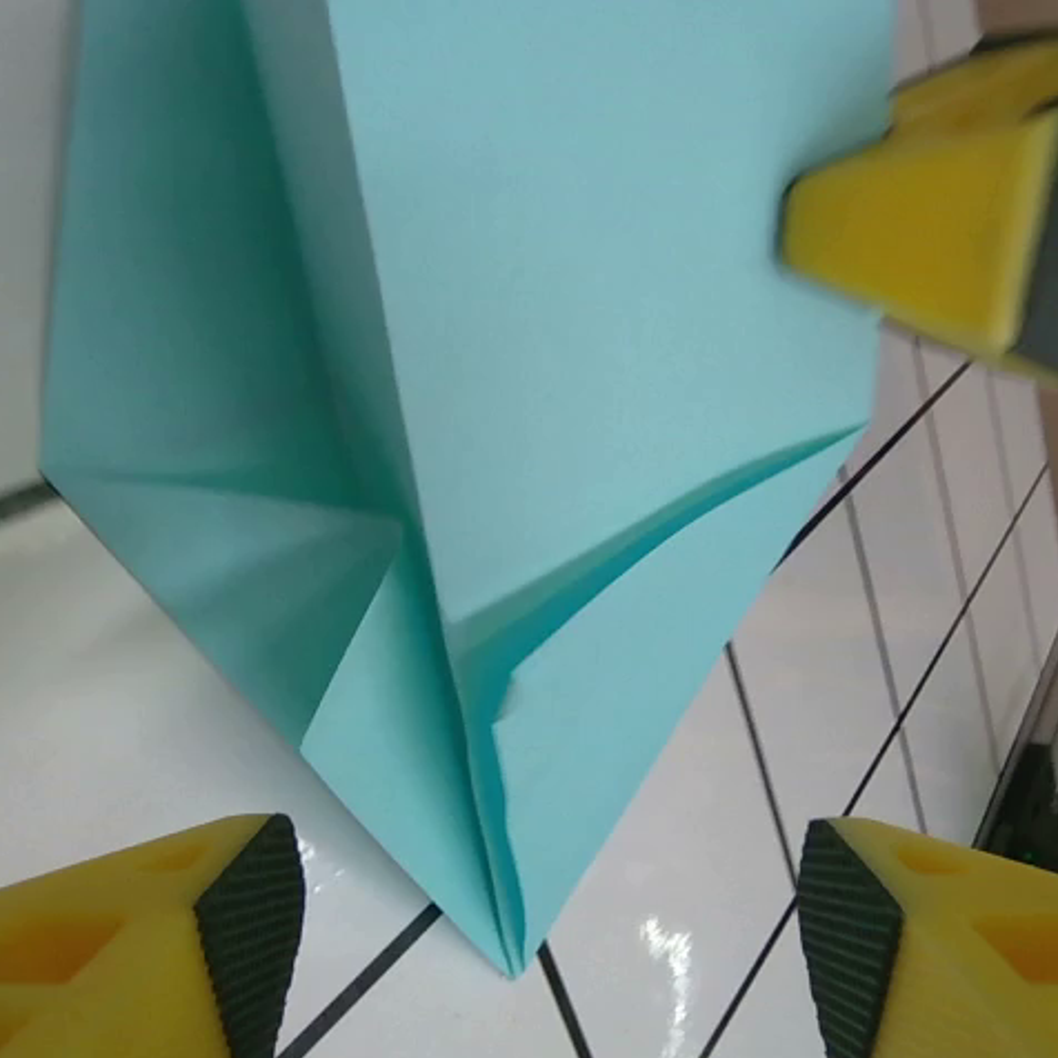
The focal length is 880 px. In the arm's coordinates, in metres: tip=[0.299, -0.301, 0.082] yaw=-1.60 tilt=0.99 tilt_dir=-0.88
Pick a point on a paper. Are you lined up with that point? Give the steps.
Paper: at (450, 398)
Spot straight below the gripper: (220, 786)
Gap right in the image: about 0.005 m
Gap up in the image: about 0.056 m
Image right, in the arm's axes = (cos(yaw), sin(yaw)) = (cos(-1.60), sin(-1.60)) = (-0.029, -1.000)
Image up, in the arm's axes = (-sin(yaw), cos(yaw)) = (1.000, -0.029)
Move = gap right * image right + gap up * image up = 0.005 * (-0.029, -1.000) + 0.056 * (1.000, -0.029) = (0.056, -0.007) m
New position = tip + move = (0.299, -0.301) + (0.056, -0.007) = (0.355, -0.308) m
Distance to move = sqrt(0.056^2 + (-0.007)^2) = 0.056 m
Lined up (within 0.02 m)? 0.056 >= 0.02, so no
